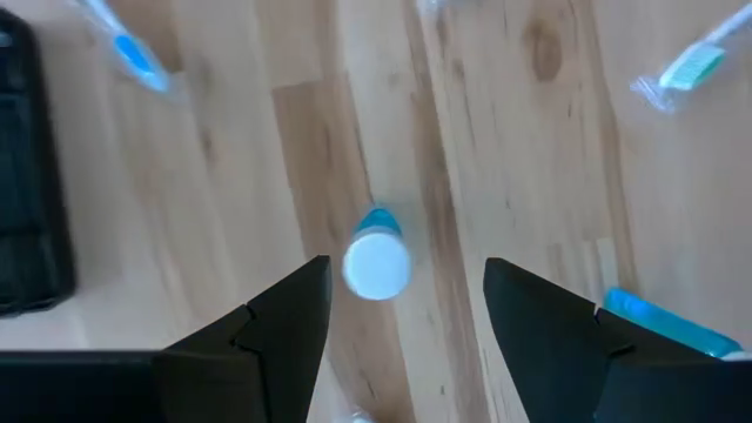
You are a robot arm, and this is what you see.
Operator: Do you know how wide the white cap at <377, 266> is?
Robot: I'd estimate 2.2 centimeters.
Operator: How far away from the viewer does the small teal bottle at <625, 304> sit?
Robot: 20.9 centimeters, roughly.
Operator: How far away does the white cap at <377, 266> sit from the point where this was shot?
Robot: Somewhere near 12.7 centimeters.
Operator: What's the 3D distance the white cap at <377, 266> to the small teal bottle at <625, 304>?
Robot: The distance is about 16.3 centimeters.
